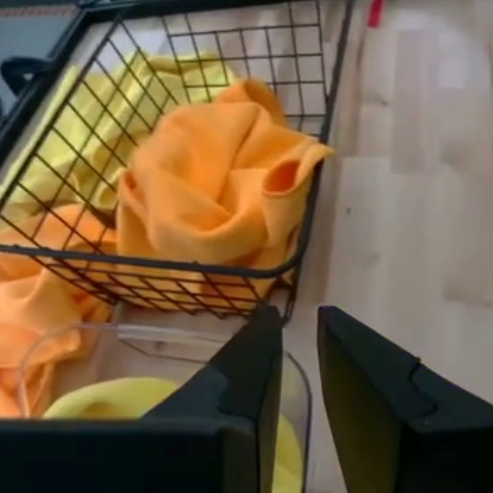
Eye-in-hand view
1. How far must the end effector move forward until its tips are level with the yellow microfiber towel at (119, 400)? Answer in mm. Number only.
105
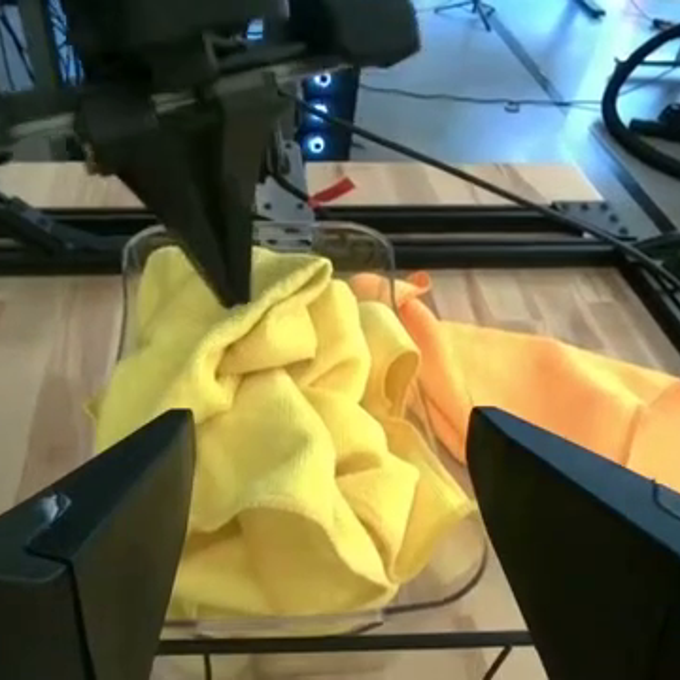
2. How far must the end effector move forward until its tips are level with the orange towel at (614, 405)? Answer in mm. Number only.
236
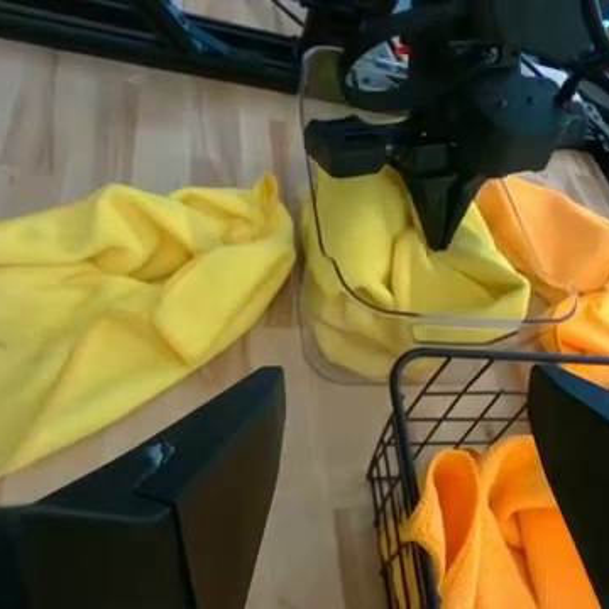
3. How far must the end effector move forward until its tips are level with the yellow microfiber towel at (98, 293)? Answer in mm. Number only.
222
